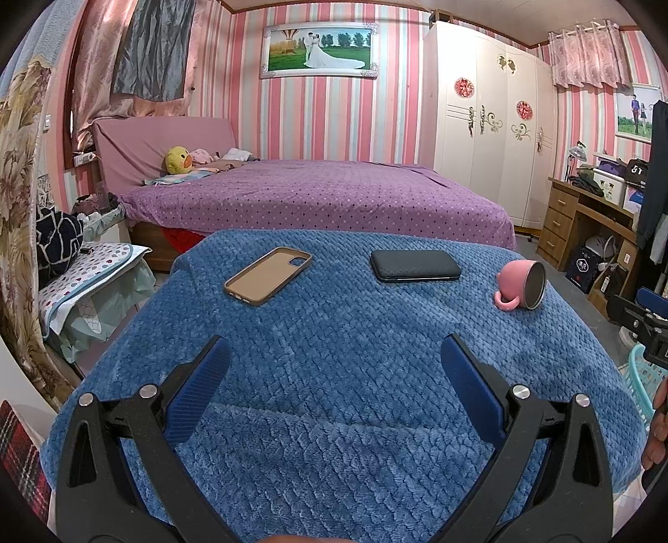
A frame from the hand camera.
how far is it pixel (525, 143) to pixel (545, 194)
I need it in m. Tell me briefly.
A string stretched from pixel (525, 143) to pixel (545, 194) would measure 0.63 m.
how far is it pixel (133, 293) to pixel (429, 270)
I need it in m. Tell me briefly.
A string stretched from pixel (133, 293) to pixel (429, 270) would measure 0.75 m.
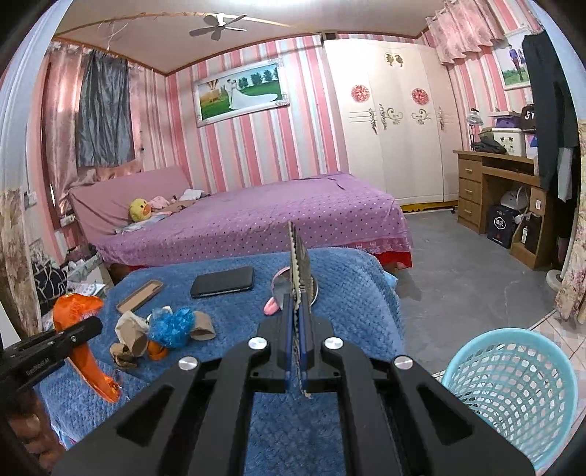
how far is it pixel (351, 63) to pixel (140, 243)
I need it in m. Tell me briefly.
A string stretched from pixel (351, 63) to pixel (140, 243) would measure 2.66 m.
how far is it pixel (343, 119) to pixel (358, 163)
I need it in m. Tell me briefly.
A string stretched from pixel (343, 119) to pixel (358, 163) would measure 0.51 m.
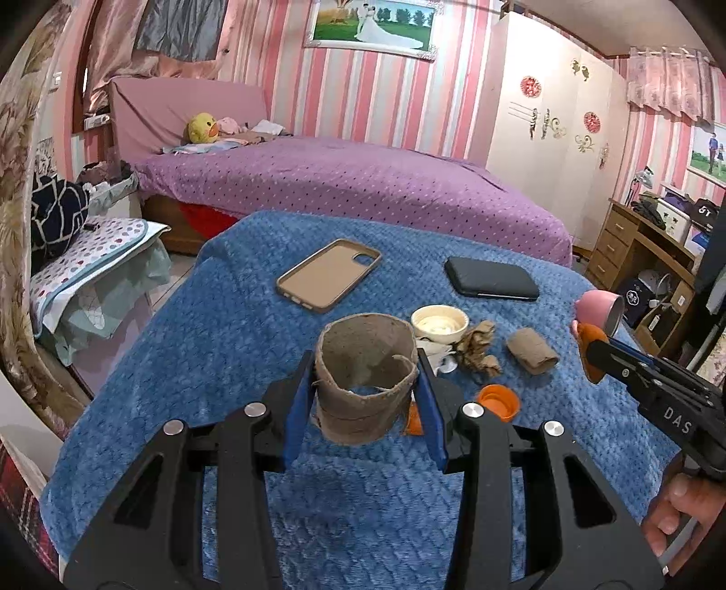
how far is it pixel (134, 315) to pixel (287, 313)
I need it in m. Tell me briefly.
A string stretched from pixel (134, 315) to pixel (287, 313) would measure 0.59 m.
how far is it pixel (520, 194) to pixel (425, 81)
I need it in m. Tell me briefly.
A string stretched from pixel (520, 194) to pixel (425, 81) would measure 1.80 m.
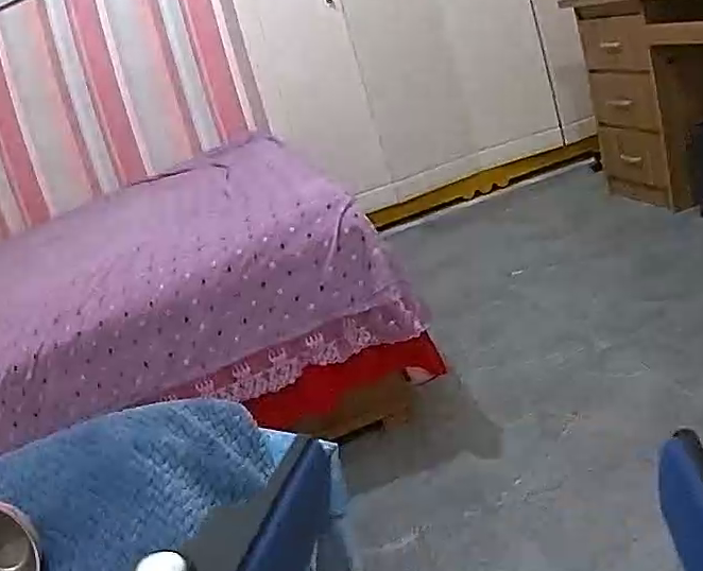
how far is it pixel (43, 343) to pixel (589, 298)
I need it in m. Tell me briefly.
A string stretched from pixel (43, 343) to pixel (589, 298) would measure 1.26 m.
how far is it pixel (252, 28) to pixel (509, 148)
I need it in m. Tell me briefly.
A string stretched from pixel (252, 28) to pixel (509, 148) would measure 1.16 m.
